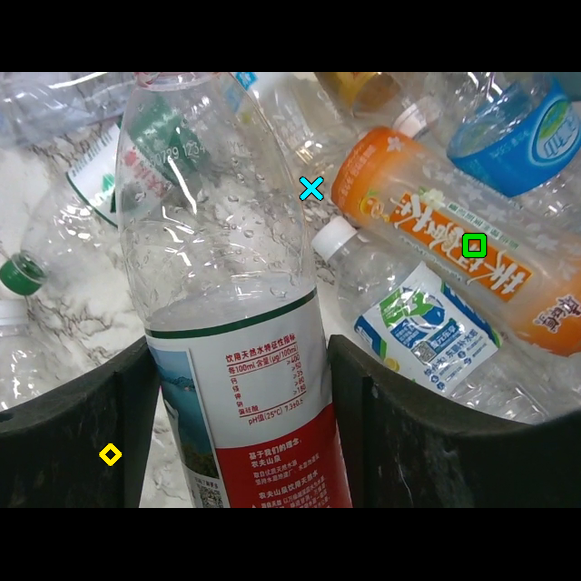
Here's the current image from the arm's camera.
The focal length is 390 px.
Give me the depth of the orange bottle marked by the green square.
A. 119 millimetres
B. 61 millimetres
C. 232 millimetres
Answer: C. 232 millimetres
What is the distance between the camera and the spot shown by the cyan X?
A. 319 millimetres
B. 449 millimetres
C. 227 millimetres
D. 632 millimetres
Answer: A. 319 millimetres
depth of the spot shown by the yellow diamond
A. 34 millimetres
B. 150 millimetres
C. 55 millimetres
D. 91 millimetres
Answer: D. 91 millimetres
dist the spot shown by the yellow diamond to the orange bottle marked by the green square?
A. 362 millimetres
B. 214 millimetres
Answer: B. 214 millimetres
